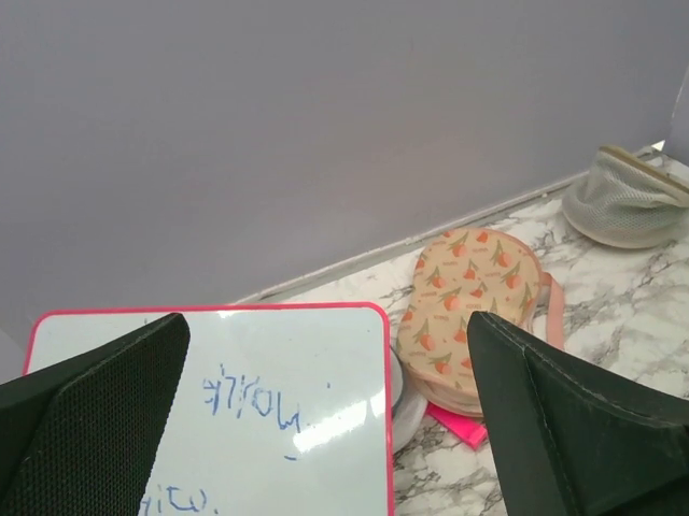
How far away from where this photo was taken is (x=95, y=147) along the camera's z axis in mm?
554

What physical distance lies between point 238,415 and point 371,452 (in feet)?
0.466

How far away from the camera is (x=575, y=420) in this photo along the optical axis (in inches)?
3.19

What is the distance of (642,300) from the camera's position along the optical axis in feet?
2.098

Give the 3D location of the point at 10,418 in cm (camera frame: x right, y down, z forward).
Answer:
(-5.1, 2.5, 7.1)

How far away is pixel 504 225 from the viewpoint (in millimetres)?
801

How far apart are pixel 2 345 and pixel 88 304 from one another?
118mm

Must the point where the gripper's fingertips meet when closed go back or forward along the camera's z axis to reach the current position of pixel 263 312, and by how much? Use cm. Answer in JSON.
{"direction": "forward", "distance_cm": 36.5}

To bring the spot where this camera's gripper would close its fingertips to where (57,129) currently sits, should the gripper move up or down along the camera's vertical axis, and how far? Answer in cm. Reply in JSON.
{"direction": "up", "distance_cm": 16.6}

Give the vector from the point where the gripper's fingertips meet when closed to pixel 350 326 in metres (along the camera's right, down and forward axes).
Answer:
(0.012, 0.052, 0.346)

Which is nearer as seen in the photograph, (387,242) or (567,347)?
(567,347)

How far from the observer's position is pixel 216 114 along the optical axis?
58.0 cm

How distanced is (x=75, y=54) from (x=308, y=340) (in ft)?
1.274

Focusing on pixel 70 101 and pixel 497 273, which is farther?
pixel 497 273

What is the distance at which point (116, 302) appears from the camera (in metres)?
0.700

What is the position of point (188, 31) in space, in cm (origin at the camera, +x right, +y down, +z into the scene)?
(-17.1, -24.9, 51.5)

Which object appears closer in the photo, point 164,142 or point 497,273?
point 164,142

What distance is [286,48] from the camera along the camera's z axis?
56.0cm

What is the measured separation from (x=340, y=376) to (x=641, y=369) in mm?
382

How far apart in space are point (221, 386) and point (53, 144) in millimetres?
339

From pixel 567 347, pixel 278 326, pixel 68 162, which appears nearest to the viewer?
pixel 278 326

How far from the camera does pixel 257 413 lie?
479 mm

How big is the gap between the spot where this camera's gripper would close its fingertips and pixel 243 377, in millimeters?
374

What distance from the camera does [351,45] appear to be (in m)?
0.585

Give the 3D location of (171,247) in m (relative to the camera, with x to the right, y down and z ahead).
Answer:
(-0.249, -0.015, 0.675)

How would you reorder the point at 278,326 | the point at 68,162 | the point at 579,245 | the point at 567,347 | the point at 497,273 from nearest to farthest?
the point at 278,326
the point at 68,162
the point at 567,347
the point at 497,273
the point at 579,245

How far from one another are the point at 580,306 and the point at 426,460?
0.314 meters
